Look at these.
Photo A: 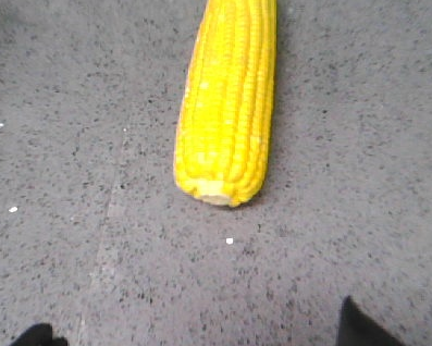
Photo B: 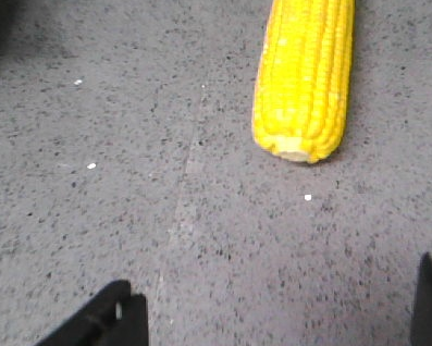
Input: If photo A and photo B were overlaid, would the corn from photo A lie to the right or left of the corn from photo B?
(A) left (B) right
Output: A
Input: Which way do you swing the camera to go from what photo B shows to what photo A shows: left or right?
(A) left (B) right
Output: B
